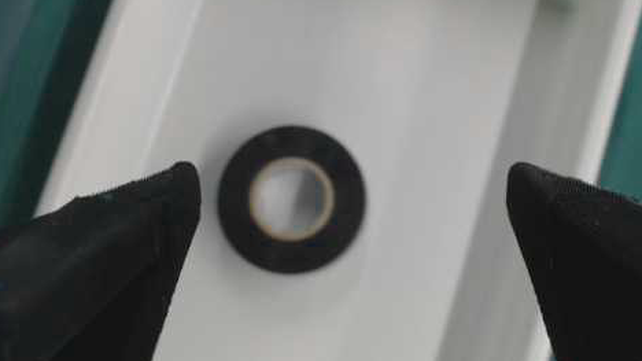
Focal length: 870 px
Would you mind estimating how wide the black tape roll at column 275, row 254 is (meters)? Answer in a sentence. The estimated width of the black tape roll at column 275, row 254 is 0.065 meters.
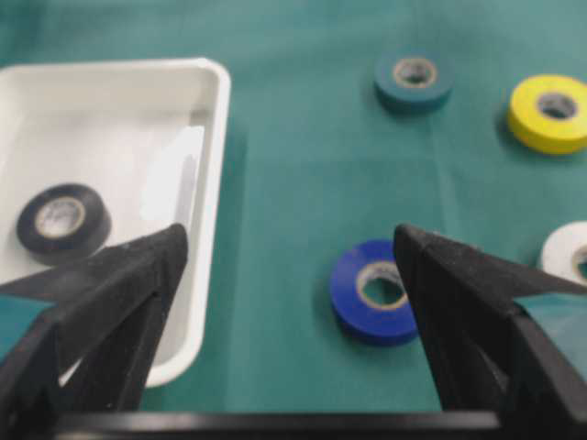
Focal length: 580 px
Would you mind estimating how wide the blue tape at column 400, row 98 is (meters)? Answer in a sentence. The estimated width of the blue tape at column 400, row 98 is 0.068 meters.
